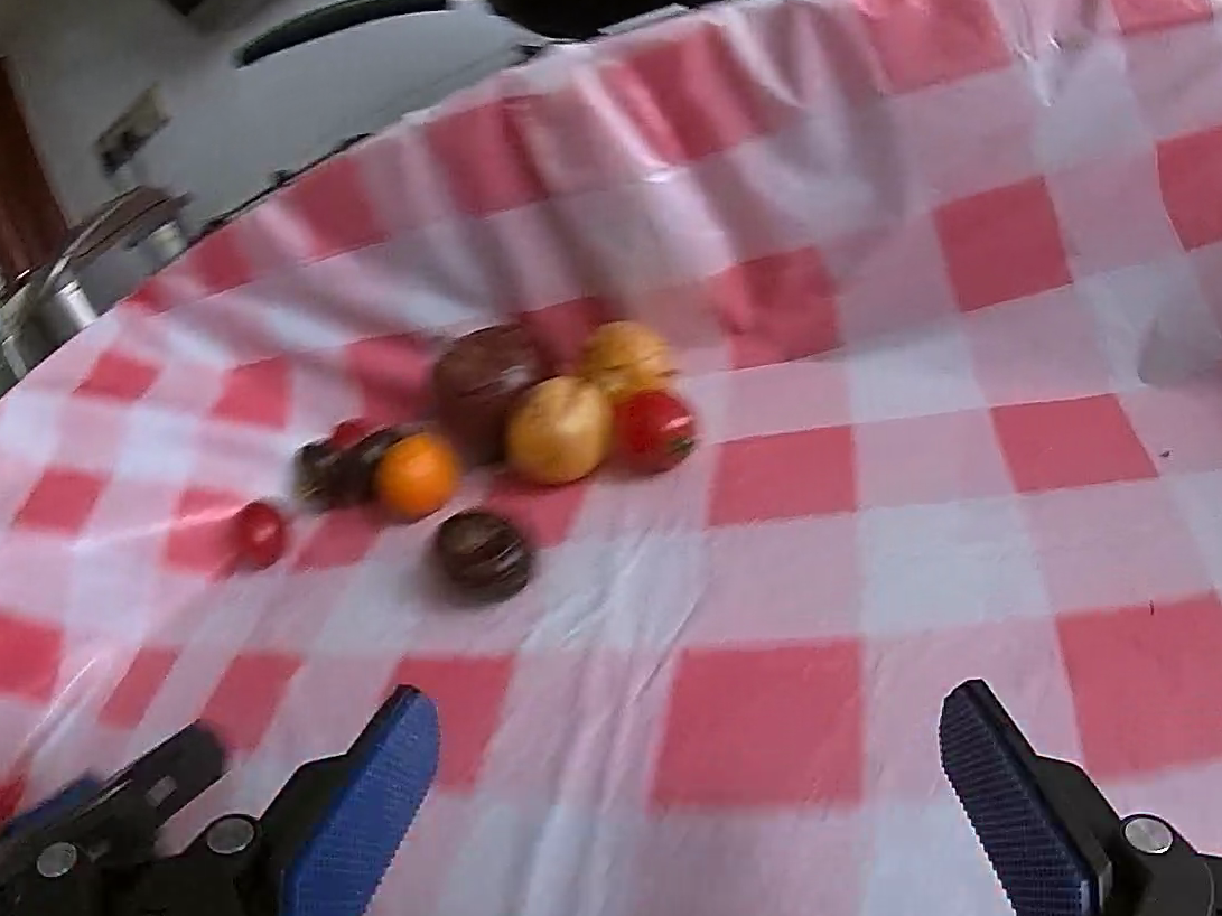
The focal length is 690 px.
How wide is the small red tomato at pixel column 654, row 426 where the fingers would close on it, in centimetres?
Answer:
It's about 3.4 cm across.
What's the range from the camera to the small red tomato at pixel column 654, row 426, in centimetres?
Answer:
Maybe 27.6 cm.
